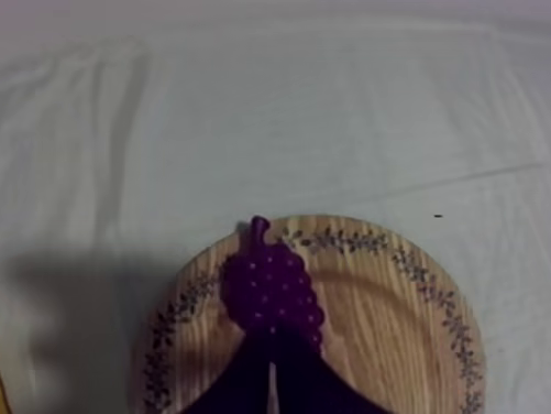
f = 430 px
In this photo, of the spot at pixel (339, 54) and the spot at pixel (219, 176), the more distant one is the spot at pixel (339, 54).
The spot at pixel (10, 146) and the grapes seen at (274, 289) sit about 33.3 cm from each other.
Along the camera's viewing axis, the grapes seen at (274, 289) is 38.4 cm out.
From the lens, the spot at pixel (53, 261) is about 38.2 cm away.
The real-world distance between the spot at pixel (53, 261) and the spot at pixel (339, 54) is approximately 41.6 cm.
